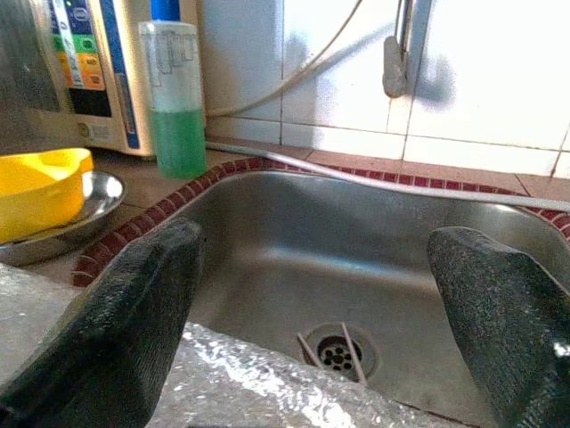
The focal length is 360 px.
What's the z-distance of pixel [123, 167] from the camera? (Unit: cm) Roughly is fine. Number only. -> 45
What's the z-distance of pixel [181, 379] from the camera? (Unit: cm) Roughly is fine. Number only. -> 17
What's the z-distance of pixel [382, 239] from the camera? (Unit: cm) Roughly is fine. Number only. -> 49
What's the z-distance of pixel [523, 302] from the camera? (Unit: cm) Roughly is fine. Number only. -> 6
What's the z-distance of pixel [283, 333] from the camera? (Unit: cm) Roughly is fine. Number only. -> 43
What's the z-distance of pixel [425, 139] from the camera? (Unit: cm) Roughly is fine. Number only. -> 50
